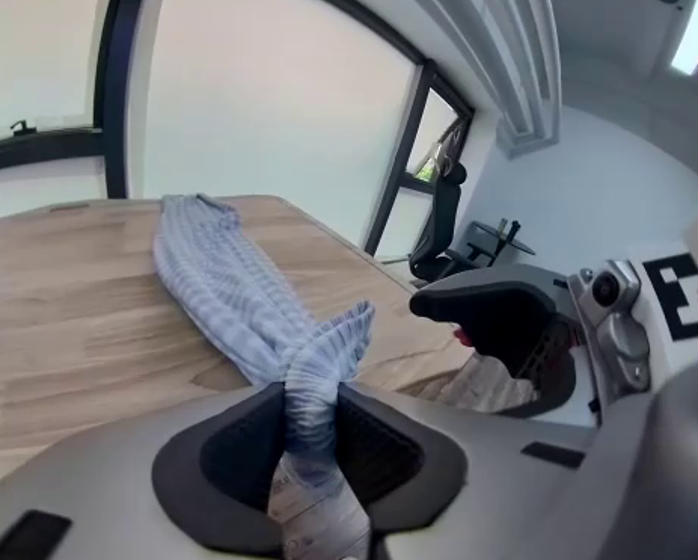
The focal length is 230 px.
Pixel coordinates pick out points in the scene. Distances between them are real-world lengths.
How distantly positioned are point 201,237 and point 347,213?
4.490 ft

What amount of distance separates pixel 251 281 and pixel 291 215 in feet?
1.35

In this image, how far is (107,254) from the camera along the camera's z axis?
0.818 ft

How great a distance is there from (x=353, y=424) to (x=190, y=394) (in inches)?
6.61

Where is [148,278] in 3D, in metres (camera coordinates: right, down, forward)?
(-0.286, 0.000, 0.250)

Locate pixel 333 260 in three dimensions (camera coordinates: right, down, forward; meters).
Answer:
(-0.031, -0.042, 0.482)

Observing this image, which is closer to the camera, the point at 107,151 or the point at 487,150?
the point at 107,151

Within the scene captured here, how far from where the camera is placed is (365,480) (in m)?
0.08

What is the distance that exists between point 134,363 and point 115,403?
0.05 meters

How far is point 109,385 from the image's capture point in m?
0.13

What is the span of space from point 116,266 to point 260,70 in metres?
1.05

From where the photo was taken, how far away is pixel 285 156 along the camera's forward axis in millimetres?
1076

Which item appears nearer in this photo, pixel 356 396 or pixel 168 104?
pixel 356 396

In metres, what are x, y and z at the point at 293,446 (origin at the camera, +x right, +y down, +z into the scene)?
(-0.025, 0.084, 0.098)

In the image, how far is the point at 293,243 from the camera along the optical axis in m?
0.49

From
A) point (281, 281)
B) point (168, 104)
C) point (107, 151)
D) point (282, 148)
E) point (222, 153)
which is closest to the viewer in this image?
point (281, 281)

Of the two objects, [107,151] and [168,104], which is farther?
[168,104]

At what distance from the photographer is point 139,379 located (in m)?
0.15

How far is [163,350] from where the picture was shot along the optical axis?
18.3 cm

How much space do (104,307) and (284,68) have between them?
1.20 metres

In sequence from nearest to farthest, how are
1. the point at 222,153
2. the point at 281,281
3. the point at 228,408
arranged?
the point at 228,408
the point at 281,281
the point at 222,153

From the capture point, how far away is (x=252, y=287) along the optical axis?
28.8cm

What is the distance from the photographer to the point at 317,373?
0.10 m
